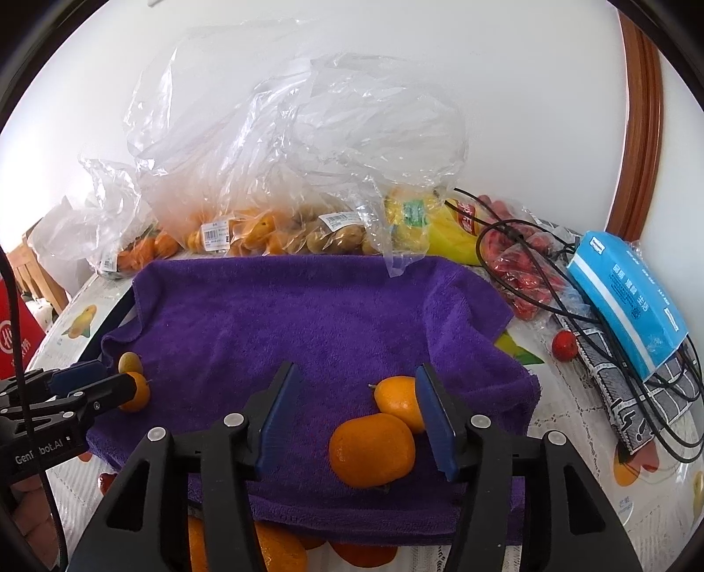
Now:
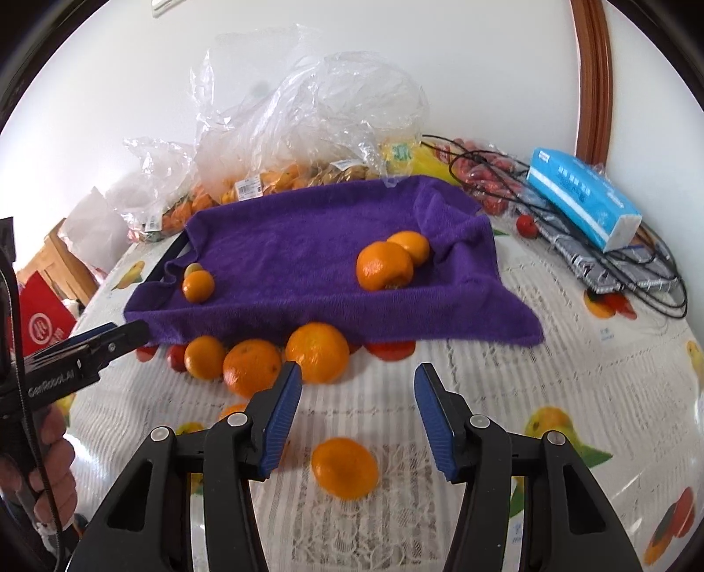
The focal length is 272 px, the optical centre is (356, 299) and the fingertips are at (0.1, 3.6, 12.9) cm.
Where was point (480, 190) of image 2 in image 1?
[513, 286]
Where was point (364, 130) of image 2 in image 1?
[367, 192]
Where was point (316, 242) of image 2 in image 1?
[282, 349]
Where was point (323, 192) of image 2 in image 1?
[302, 265]
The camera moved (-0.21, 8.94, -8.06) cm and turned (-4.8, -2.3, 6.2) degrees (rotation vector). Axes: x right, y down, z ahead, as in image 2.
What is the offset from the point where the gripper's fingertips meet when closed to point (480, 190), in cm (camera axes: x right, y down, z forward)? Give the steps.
In image 1: (513, 286)
Lens distortion: too large to triangulate
Depth ≈ 27.1 cm
Right of the camera ≈ 14.2 cm
Down from the camera ≈ -12.5 cm
Offset = (right, down, depth) − fingertips = (14.2, -12.5, 27.1) − (0.1, 3.6, 12.9) = (14.1, -16.1, 14.2) cm
Is that point where the fingertips would close? no
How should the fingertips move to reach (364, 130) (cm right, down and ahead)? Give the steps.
In image 1: (367, 192)
Lens distortion: too large to triangulate
Depth ≈ 24.1 cm
Right of the camera ≈ 0.8 cm
Down from the camera ≈ -17.3 cm
Offset = (right, down, depth) − fingertips = (0.8, -17.3, 24.1) − (0.1, 3.6, 12.9) = (0.7, -20.9, 11.2) cm
Is that point where the fingertips would close? no
